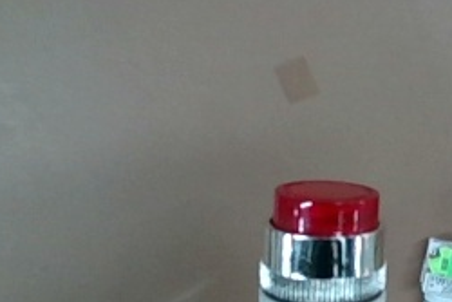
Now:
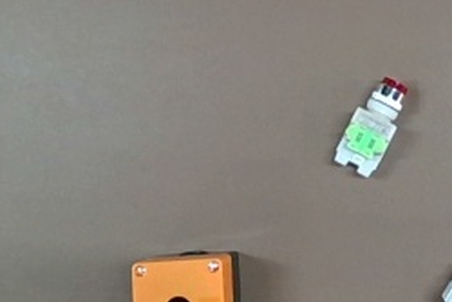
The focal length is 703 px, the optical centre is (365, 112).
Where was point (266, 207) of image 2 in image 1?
[195, 257]
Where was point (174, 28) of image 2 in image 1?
[6, 101]
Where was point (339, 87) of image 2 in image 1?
[218, 97]
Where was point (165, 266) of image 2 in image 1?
out of view
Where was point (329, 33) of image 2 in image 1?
[182, 39]
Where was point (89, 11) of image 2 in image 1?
out of view
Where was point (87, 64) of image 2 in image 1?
out of view
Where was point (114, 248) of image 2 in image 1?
out of view
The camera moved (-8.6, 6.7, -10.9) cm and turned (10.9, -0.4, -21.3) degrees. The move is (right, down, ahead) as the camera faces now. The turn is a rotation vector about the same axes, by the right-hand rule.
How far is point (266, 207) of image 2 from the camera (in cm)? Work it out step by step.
Match in image 1: (195, 257)
Lens distortion: small
Corrected for the turn = (195, 257) rotated by (-10.9, 0.4, 21.3) degrees = (123, 324)
Disparity in x = 123 - 266 = -143 px
Pixels from centre = 123 - 365 = -242 px
Depth = (focal length * move right - pixels from centre * move ahead) / disparity = (703 * (-8.6) - (-242) * (-10.9)) / (-143) = (-6045.8 - 2637.8) / (-143) = -8683.6 / (-143) = 60.7 cm
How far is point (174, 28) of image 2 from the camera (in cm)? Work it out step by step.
Match in image 1: (6, 101)
Lens distortion: small
Corrected for the turn = (6, 101) rotated by (-10.9, 0.4, 21.3) degrees = (17, 103)
Disparity in x = 17 - 174 = -157 px
Pixels from centre = 17 - 365 = -348 px
Depth = (focal length * move right - pixels from centre * move ahead) / disparity = (703 * (-8.6) - (-348) * (-10.9)) / (-157) = (-6045.8 - 3793.2) / (-157) = -9839 / (-157) = 62.7 cm
